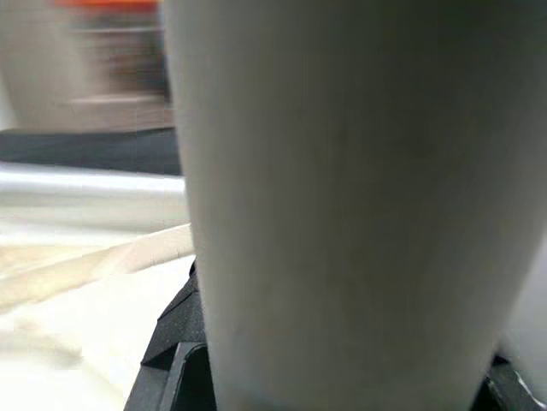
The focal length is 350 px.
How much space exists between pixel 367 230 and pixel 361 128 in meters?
0.014

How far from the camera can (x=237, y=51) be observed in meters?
0.042

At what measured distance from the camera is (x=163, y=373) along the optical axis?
64mm

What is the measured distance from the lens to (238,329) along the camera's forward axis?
0.061 meters

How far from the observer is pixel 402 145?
0.140 feet

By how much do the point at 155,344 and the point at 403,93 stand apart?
0.201 ft

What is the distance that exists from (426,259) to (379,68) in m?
0.027

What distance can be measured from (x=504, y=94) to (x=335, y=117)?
0.067 ft

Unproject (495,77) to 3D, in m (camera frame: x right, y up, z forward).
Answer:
(0.026, 0.015, 0.040)

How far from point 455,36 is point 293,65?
0.70 inches

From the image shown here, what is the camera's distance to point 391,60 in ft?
0.128

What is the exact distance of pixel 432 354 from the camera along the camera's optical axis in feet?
0.191

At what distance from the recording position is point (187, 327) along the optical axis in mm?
68

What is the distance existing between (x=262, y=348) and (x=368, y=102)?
0.045 meters

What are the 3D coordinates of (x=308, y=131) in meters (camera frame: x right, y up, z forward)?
(0.004, 0.009, 0.043)

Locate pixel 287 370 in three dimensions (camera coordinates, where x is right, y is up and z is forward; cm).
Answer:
(0.2, -3.0, 6.1)

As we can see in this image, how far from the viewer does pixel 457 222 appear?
0.155ft

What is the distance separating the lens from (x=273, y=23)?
0.039 meters
